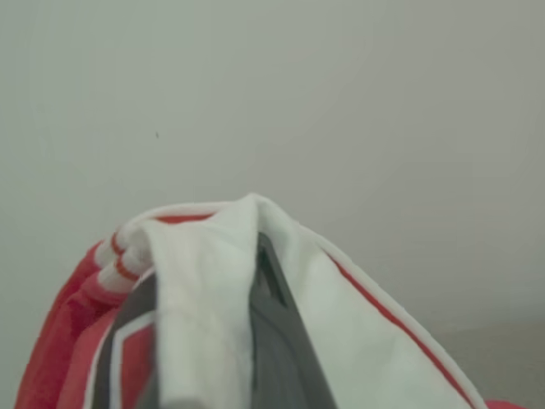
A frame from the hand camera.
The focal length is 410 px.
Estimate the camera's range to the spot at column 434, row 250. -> approx. 77.0 cm
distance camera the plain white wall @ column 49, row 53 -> approx. 55.3 cm
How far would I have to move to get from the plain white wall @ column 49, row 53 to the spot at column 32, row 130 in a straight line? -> approx. 11.3 cm
